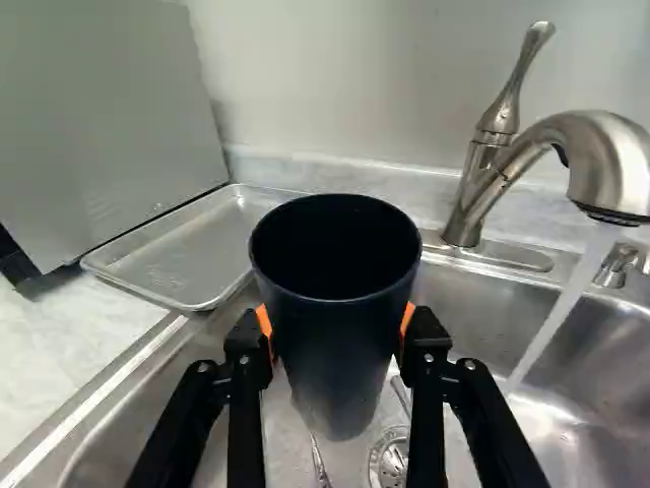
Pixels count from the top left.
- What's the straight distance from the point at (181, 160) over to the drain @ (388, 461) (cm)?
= 58.2
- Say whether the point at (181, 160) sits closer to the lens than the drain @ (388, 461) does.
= No
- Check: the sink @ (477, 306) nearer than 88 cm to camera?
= Yes
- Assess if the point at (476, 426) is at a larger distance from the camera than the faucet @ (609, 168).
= No
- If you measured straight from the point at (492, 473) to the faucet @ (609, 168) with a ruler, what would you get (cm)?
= 16.5
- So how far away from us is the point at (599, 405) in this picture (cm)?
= 32.7
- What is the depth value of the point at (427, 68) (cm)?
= 36.2
